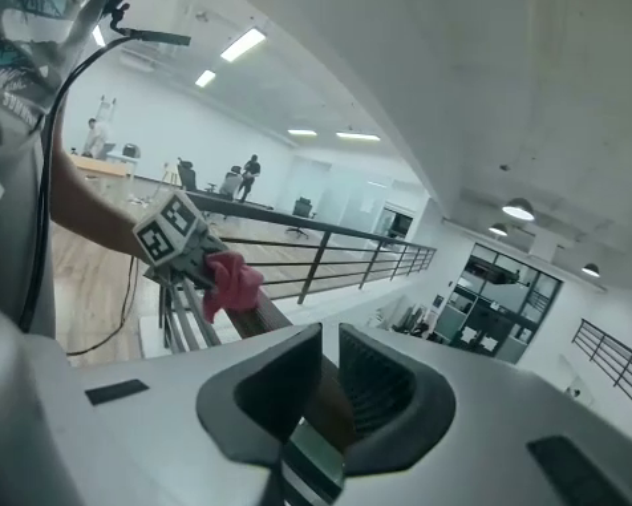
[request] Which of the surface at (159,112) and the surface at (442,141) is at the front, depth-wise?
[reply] The surface at (442,141).
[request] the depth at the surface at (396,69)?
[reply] 1.33 meters.
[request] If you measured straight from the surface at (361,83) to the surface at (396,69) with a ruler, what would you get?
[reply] 0.56 meters.
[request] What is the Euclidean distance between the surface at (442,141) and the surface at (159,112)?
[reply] 7.04 meters.
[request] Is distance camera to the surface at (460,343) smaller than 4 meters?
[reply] No.
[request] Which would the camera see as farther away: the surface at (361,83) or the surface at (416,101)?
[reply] The surface at (416,101).
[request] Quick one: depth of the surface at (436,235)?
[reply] 6.51 meters.
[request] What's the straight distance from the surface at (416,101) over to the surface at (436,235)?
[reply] 5.87 meters.
